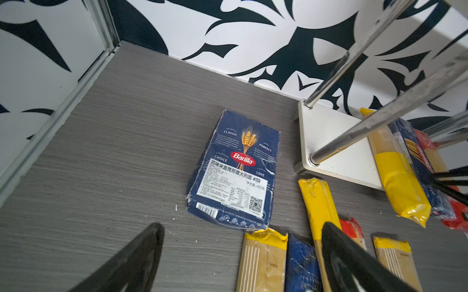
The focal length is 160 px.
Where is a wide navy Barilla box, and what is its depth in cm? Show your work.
Location: (231, 183)
Edge pixels: (220, 223), (262, 124)
Apparent span = √((262 - 220)² + (223 - 124)²) = 108 px
True span ≈ 20.7 cm
Depth = focal length × true span / apparent span = 160 × 20.7 / 108 = 30.7 cm
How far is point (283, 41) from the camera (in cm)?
45.6
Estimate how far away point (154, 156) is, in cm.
34.0
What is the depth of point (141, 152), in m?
0.336
